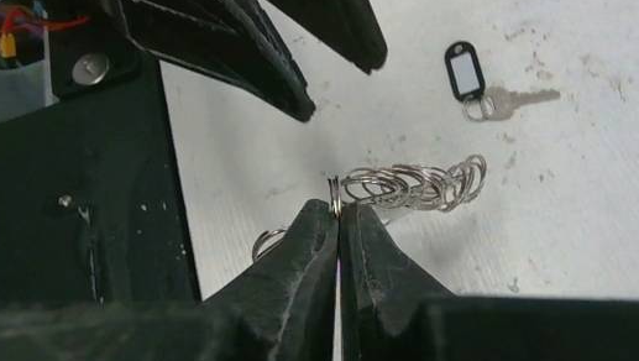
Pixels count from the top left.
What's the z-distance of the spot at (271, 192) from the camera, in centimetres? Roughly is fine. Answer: Approx. 36 centimetres
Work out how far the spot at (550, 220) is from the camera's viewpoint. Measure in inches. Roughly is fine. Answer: Approx. 12 inches
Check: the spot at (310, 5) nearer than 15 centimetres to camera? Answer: Nope
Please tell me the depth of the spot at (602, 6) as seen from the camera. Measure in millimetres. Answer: Approx. 366 millimetres
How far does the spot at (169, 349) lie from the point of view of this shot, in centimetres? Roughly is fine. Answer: Approx. 3 centimetres
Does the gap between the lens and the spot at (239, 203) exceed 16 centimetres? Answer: Yep
